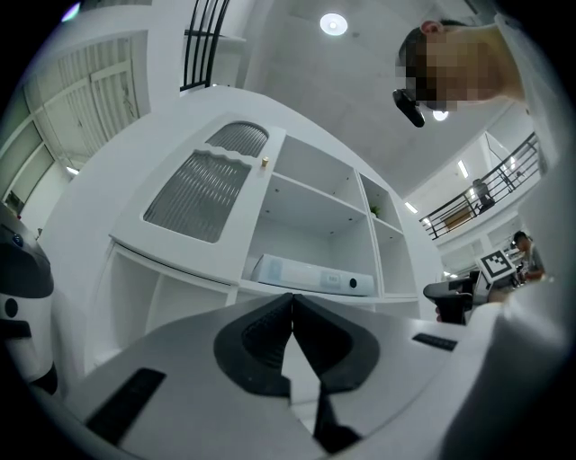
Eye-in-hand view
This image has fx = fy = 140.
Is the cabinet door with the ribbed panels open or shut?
The door with the ribbed panels is shut.

How far off is the spot at x=310, y=277 from whoever took this picture in cm? Reply in plain English.
The image puts the spot at x=310, y=277 at a depth of 28.4 cm.

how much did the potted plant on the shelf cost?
I can't tell what the plant cost from a photo.

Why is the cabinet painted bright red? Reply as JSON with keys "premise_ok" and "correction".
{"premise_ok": false, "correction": "The cabinet is white, not bright red."}

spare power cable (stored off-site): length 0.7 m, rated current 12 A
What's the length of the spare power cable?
The spare power cable is 0.7 m long.

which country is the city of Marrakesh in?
Marrakesh is in Morocco.

